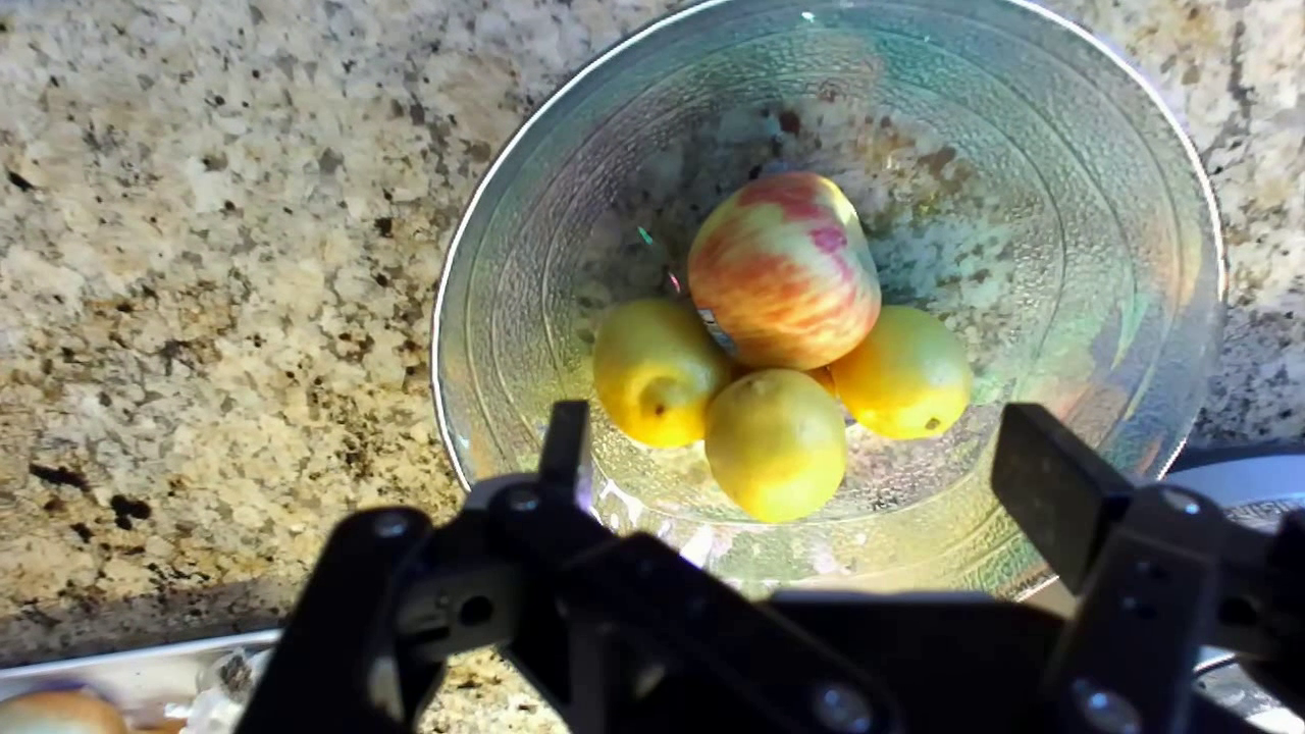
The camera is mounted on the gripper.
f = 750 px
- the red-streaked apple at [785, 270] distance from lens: 278 millimeters
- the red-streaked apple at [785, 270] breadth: 70 millimeters
